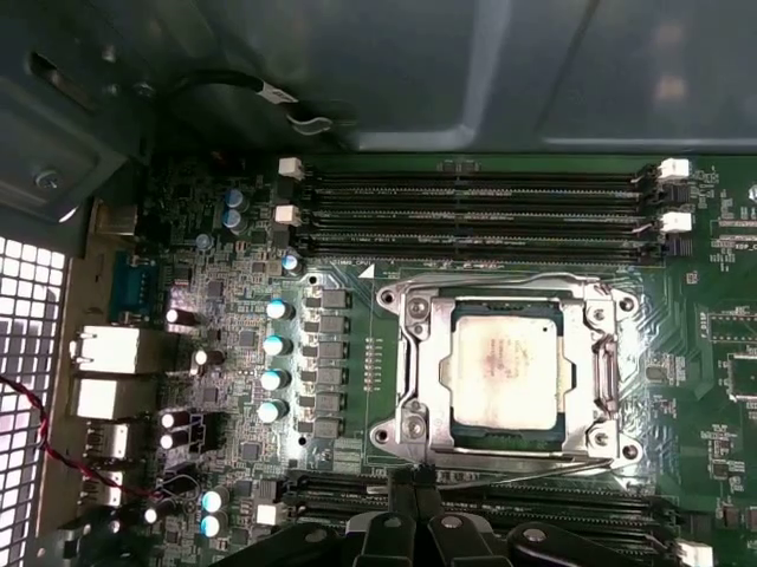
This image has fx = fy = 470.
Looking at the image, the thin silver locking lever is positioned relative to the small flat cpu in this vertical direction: down.
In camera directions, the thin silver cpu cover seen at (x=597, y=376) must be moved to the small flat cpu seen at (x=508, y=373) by 3.3 cm left, 0.1 cm up and 0.2 cm forward.
